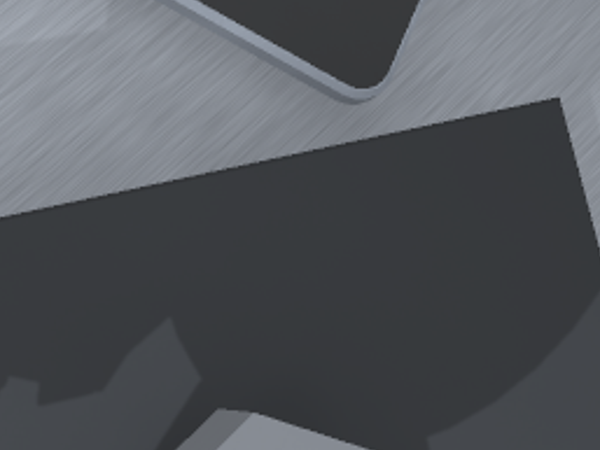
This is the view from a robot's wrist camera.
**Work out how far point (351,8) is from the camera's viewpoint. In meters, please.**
Roughly 0.244 meters.

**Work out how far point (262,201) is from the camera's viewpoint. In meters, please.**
Roughly 0.172 meters.

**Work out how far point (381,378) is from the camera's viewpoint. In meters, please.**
Roughly 0.175 meters.

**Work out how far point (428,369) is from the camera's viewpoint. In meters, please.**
Roughly 0.178 meters.

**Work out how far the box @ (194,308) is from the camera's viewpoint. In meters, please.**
Roughly 0.165 meters.

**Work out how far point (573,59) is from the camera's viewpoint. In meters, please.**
Roughly 0.273 meters.

